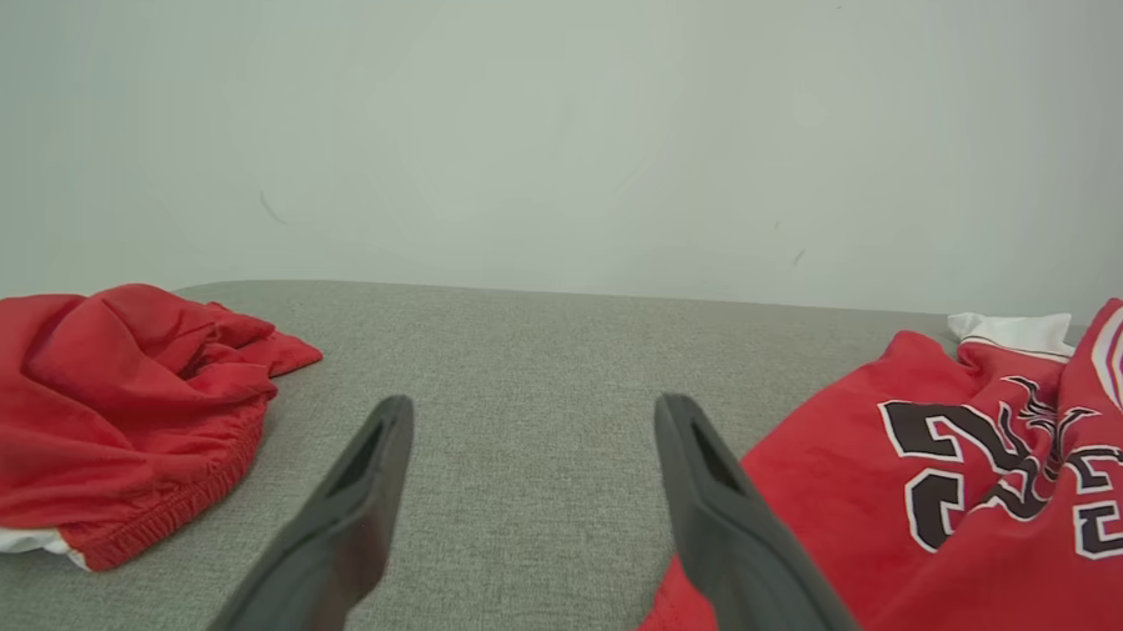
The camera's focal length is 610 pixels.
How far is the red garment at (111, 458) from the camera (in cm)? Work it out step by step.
Actual size ≈ 11.7 cm
Edges: (89, 567), (148, 286)
Apparent size = √((148 − 89)² + (567 − 286)²) = 287 px
Depth = focal length × actual size / apparent size = 610 × 11.7 / 287 = 24.9 cm
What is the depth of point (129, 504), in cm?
21.9
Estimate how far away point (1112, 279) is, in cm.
63.9
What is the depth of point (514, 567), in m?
0.230
